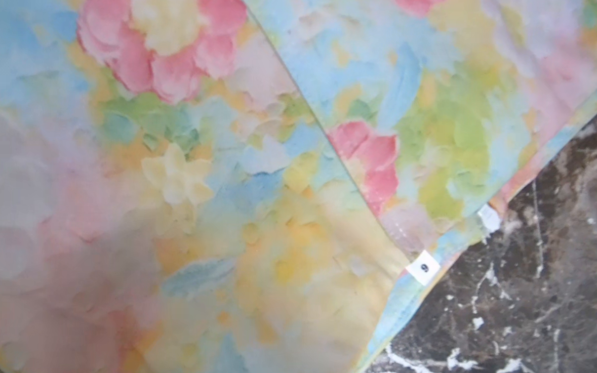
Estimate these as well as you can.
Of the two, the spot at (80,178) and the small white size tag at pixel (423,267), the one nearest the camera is the spot at (80,178).
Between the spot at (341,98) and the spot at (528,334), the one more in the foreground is the spot at (341,98).
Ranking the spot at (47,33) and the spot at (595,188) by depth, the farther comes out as the spot at (595,188).
